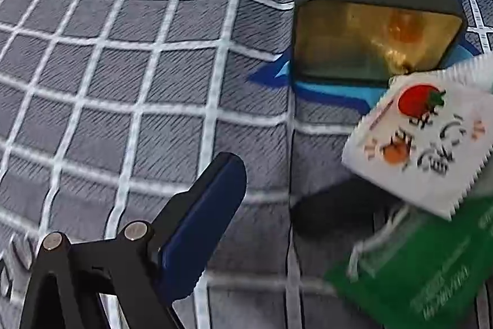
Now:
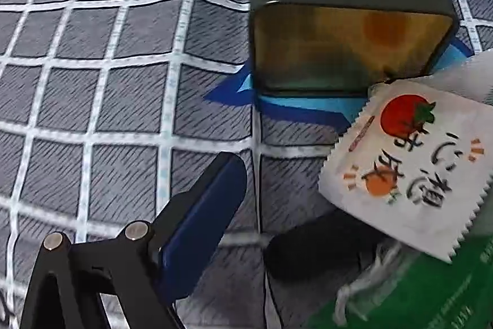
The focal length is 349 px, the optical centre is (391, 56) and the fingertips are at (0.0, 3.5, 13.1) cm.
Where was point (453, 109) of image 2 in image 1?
[460, 96]
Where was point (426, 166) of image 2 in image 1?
[435, 141]
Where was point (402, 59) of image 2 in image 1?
[419, 55]
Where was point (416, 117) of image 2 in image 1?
[428, 102]
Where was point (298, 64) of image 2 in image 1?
[330, 56]
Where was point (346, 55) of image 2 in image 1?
[372, 50]
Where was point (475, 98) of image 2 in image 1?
[480, 88]
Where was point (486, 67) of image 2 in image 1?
[491, 64]
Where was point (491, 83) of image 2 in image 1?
out of view
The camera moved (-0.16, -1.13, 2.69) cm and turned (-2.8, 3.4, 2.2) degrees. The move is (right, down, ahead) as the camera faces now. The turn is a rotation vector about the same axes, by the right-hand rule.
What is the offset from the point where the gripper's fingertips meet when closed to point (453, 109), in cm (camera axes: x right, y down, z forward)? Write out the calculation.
Same point in image 1: (460, 96)
Lens distortion: small
With the camera's turn undone = (460, 96) rotated by (2.8, -3.4, -2.2) degrees = (440, 76)
Disparity in y = 76 − 109 = -33 px
Pixels from centre = 76 − 56 = 20 px
Depth = (focal length × move down − pixels from centre × move ahead) ÷ disparity = (349 × (-1.13) − 20 × 2.69) ÷ (-33) = (-394.37 − 53.8) ÷ (-33) = -448.17 ÷ (-33) = 13.6 cm
Right of the camera = (x − centre x) × depth ÷ focal length = (453 − 391) × 13.6 ÷ 349 = 2.4 cm
Down from the camera = (y − centre y) × depth ÷ focal length = (109 − 56) × 13.6 ÷ 349 = 2.1 cm
From the fingertips = (right, down, depth) − fingertips = (2.4, 2.1, 13.6) − (0.0, 3.5, 13.1) = (2.4, -1.4, 0.5) cm
Between the fingers? maybe
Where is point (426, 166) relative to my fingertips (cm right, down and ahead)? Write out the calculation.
Same point in image 1: (435, 141)
Lens distortion: small
With the camera's turn undone = (435, 141) rotated by (2.8, -3.4, -2.2) degrees = (417, 121)
Disparity in y = 121 − 166 = -45 px
Pixels from centre = 121 − 56 = 65 px
Depth = (focal length × move down − pixels from centre × move ahead) ÷ disparity = (349 × (-1.13) − 65 × 2.69) ÷ (-45) = (-394.37 − 174.85) ÷ (-45) = -569.22 ÷ (-45) = 12.6 cm
Right of the camera = (x − centre x) × depth ÷ focal length = (426 − 391) × 12.6 ÷ 349 = 1.3 cm
Down from the camera = (y − centre y) × depth ÷ focal length = (166 − 56) × 12.6 ÷ 349 = 4.0 cm
From the fingertips = (right, down, depth) − fingertips = (1.3, 4.0, 12.6) − (0.0, 3.5, 13.1) = (1.3, 0.5, -0.5) cm
Between the fingers? yes
